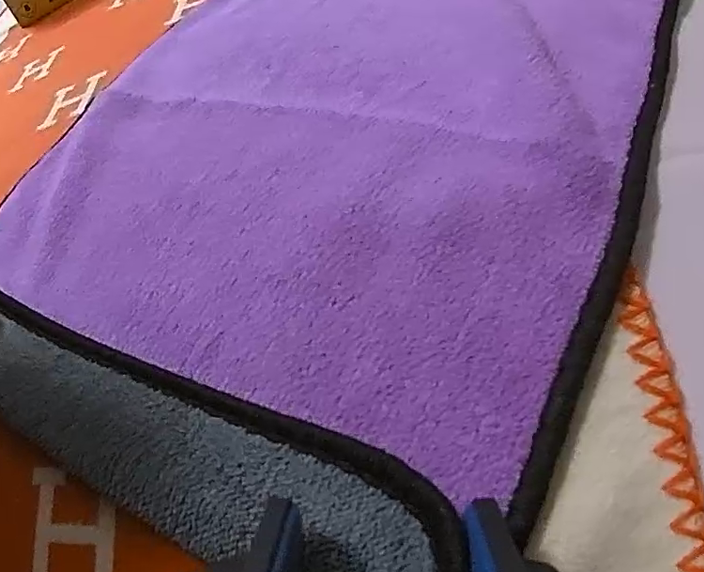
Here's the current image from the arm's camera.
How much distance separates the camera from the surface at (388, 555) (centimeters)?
I'd estimate 11.4 centimeters.

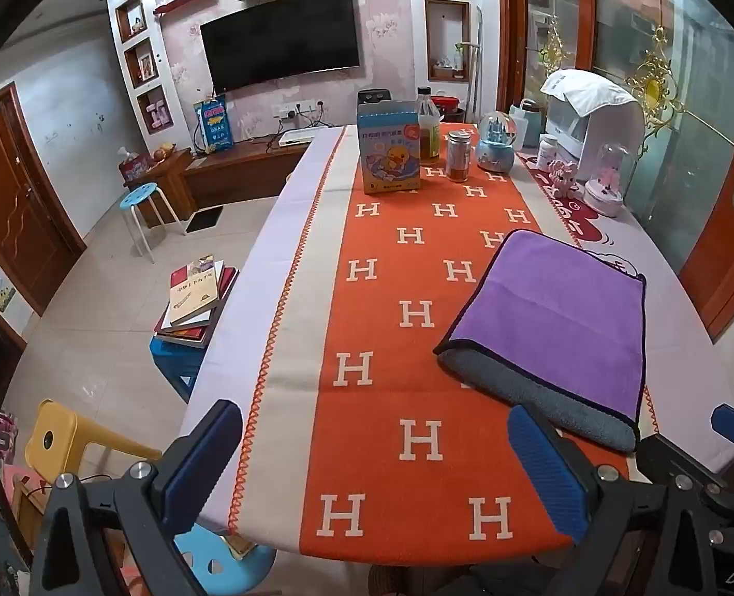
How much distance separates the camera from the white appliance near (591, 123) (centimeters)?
I'd estimate 53.6 centimeters.

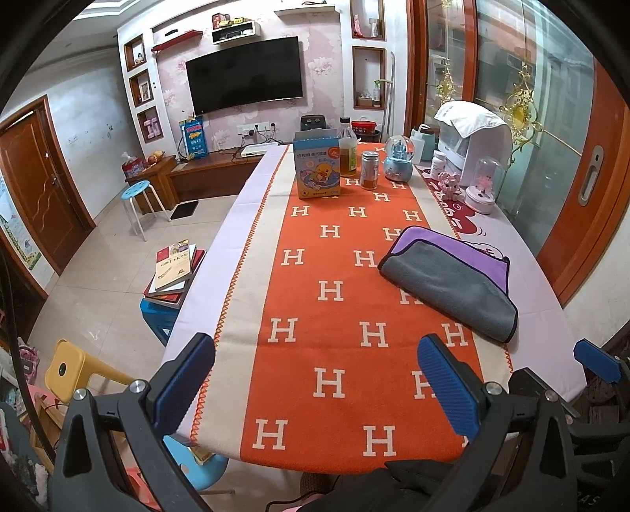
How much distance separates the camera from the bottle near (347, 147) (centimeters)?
I'd estimate 69.2 centimeters.

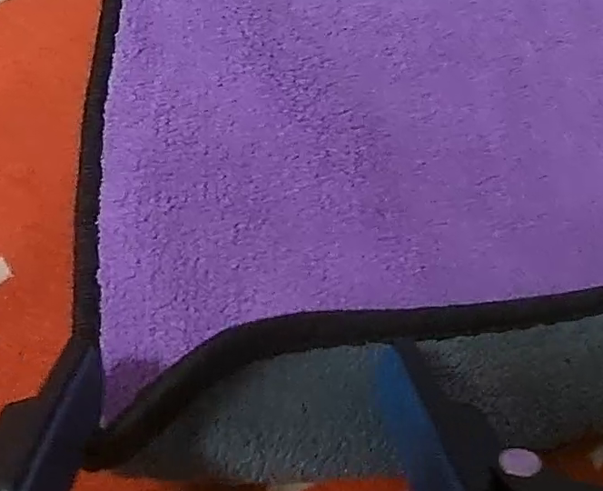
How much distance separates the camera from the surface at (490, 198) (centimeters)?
I'd estimate 14.8 centimeters.

